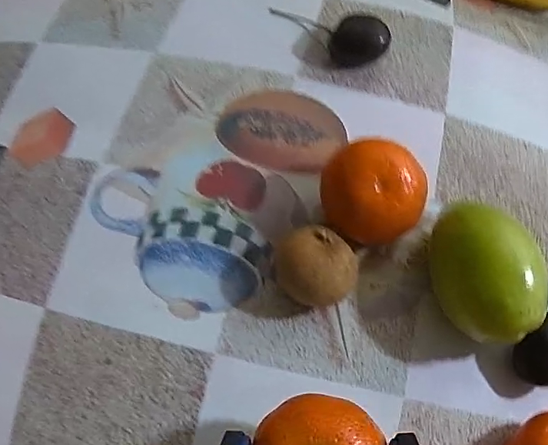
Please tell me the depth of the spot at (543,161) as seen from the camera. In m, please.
0.186 metres
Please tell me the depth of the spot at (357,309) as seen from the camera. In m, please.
0.158 metres
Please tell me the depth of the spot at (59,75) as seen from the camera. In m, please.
0.198 metres
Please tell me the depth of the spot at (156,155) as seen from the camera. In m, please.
0.181 metres
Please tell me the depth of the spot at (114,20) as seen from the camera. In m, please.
0.211 metres
